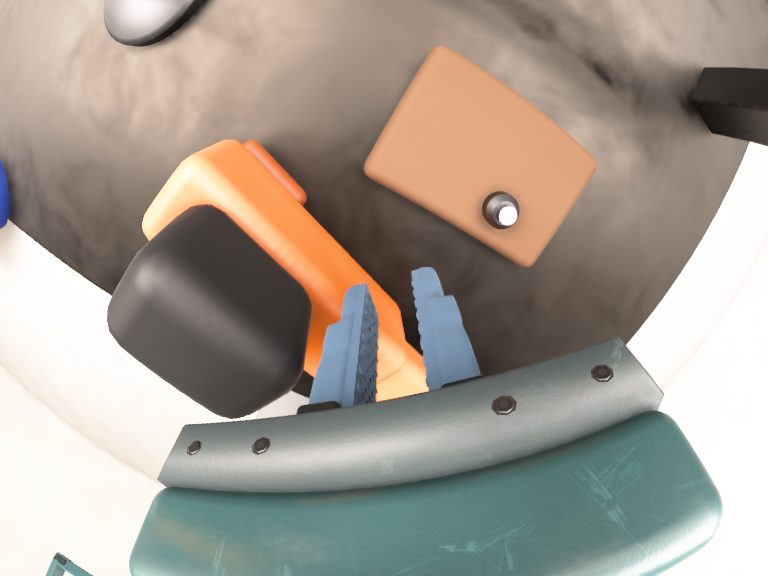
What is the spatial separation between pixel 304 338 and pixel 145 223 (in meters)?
0.105

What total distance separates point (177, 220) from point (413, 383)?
17.6 centimetres

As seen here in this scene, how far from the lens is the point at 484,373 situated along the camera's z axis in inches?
11.70

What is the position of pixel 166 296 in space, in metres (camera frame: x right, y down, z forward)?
(-0.068, 0.003, 0.088)

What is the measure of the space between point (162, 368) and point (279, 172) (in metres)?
0.144

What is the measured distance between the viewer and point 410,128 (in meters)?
0.182

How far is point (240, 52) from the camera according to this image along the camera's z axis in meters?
0.173

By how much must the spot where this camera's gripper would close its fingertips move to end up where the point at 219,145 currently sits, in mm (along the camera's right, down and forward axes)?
(-94, -81, 1)

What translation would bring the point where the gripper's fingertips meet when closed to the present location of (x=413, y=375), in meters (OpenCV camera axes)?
(0.015, 0.056, 0.066)

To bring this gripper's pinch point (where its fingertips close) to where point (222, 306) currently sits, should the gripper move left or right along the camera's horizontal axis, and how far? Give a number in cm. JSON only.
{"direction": "left", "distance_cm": 5.8}

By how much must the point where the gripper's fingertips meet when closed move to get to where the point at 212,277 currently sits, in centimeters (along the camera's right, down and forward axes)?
(-6.2, -0.7, -5.2)

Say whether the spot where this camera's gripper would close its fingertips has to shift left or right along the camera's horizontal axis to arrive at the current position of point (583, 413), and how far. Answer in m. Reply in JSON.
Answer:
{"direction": "right", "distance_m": 0.030}

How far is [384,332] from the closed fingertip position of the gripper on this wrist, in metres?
0.051

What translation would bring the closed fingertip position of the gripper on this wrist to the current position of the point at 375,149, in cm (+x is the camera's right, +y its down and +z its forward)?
(-1.0, -8.8, 3.8)

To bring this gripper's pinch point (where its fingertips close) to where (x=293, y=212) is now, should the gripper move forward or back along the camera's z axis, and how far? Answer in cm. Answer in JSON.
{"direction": "forward", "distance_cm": 3.1}

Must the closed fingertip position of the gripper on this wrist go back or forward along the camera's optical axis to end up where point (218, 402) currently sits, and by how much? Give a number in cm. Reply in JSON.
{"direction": "back", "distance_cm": 3.9}

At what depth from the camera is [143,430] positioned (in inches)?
68.79

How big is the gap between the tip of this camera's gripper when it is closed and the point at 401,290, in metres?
0.105

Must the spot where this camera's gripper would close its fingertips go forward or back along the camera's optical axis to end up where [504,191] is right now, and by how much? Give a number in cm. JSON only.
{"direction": "forward", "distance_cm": 4.6}

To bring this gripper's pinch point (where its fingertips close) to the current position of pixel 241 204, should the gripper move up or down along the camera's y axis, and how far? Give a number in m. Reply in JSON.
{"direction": "up", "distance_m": 0.042}
